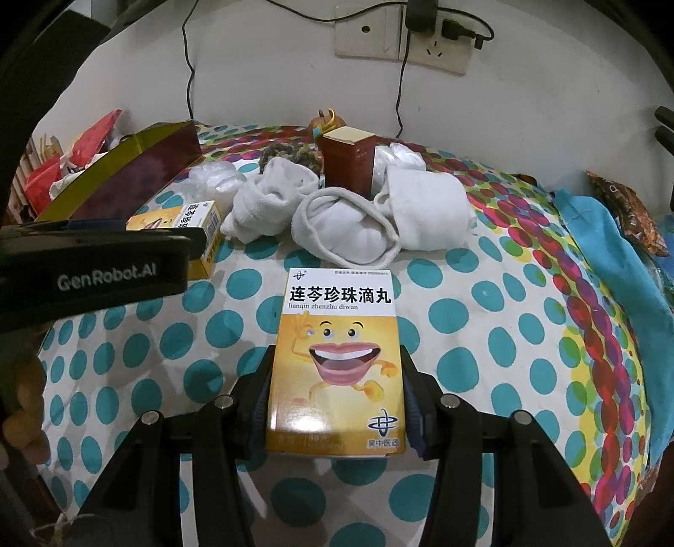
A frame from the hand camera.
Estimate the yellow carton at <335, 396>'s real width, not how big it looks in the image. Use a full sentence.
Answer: The real width of the yellow carton at <335, 396> is roughly 1.9 inches.
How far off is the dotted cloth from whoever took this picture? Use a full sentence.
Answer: Along the camera's viewing axis, the dotted cloth is 5.5 inches out.
